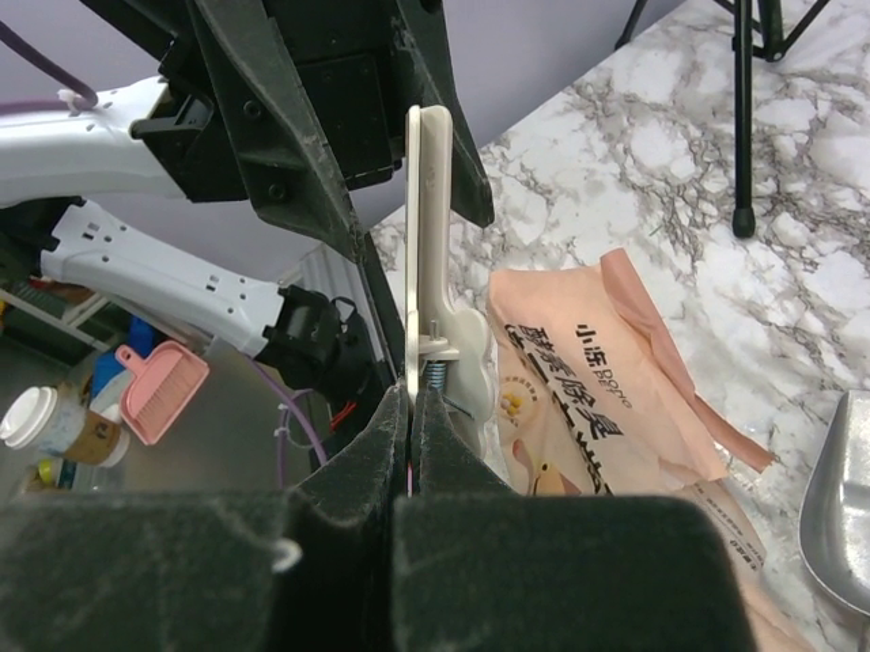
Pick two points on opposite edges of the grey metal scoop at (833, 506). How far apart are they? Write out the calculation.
True span: about 11.4 cm
Endpoints: (833, 416), (833, 599)
Span in pixels = 599 - 416 = 183 px
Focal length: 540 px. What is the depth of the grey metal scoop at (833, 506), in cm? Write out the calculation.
Distance from the camera = focal length * true span / span in pixels = 540 * 11.4 / 183 = 33.6 cm
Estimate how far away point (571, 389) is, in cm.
30.8
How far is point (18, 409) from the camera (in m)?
0.738
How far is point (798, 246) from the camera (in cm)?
44.7
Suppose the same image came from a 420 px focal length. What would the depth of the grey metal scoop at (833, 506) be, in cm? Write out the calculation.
Distance from the camera = focal length * true span / span in pixels = 420 * 11.4 / 183 = 26.2 cm
